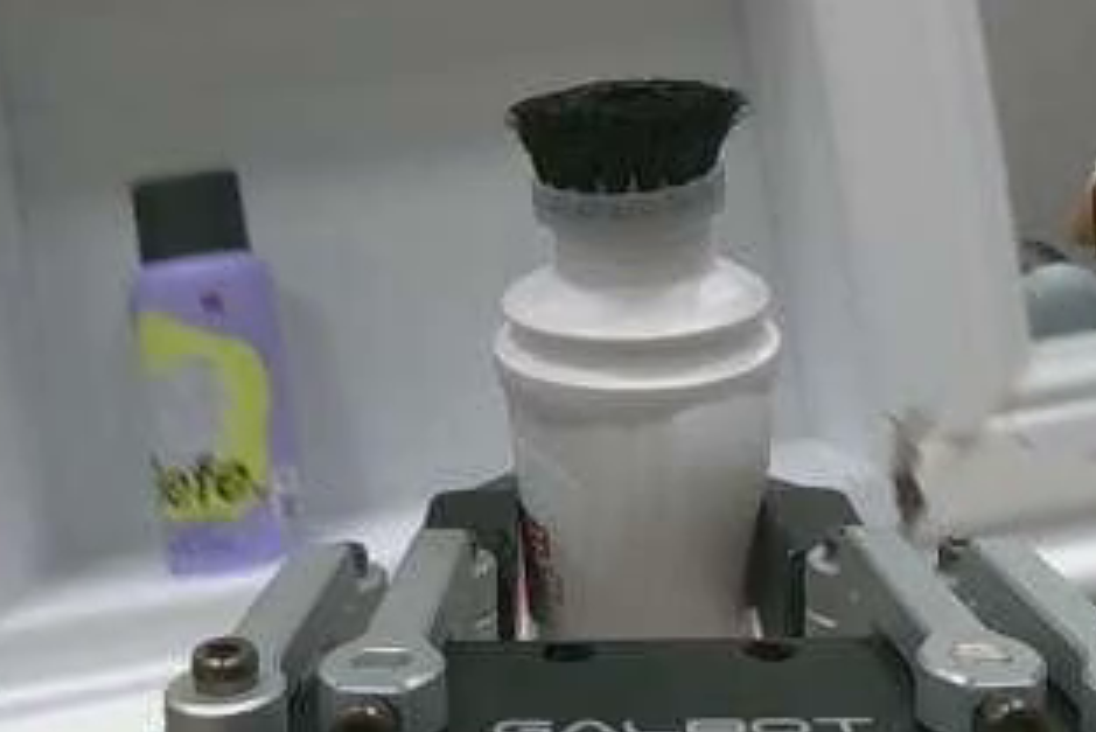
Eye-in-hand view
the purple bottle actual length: 117 mm
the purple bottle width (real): 41 mm
